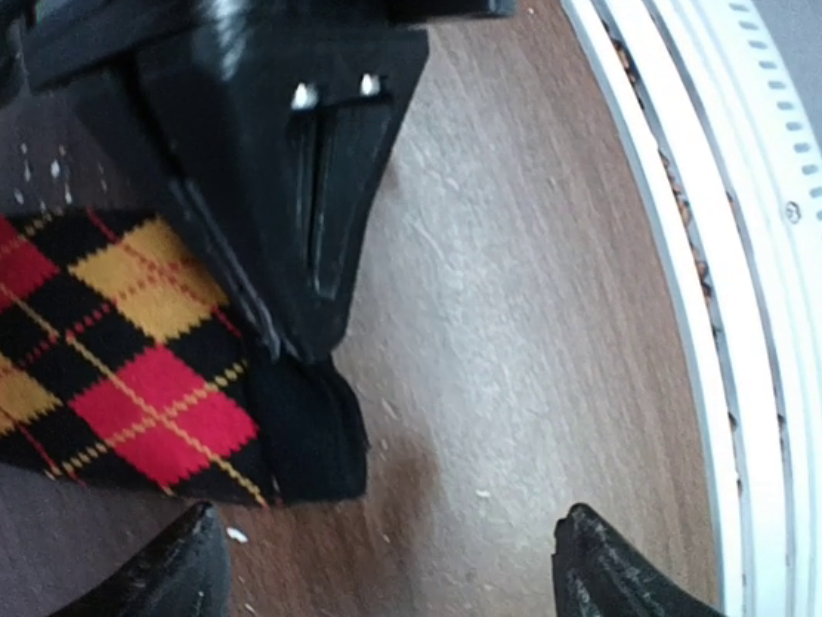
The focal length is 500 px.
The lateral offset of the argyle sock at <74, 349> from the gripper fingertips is 87 mm left.
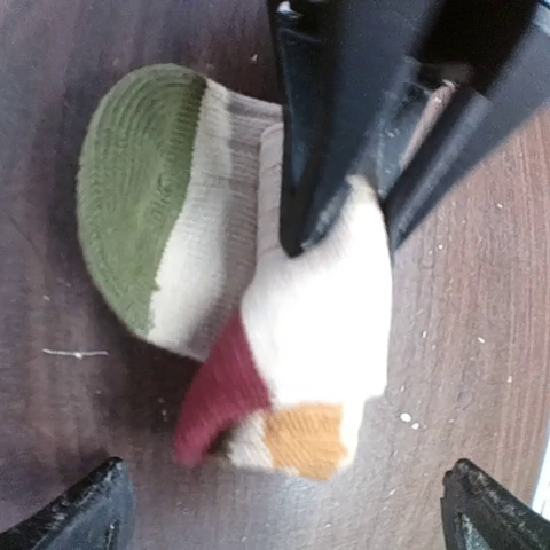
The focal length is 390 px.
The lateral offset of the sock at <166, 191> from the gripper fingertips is 33 mm left.
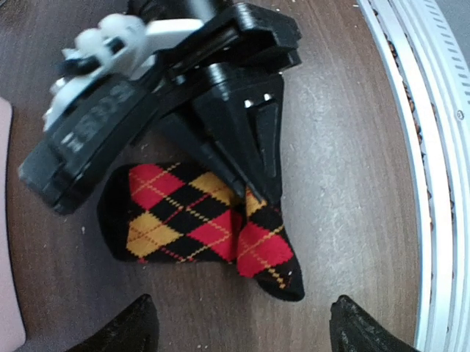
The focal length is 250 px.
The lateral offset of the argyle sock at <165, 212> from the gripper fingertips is 56 mm left.
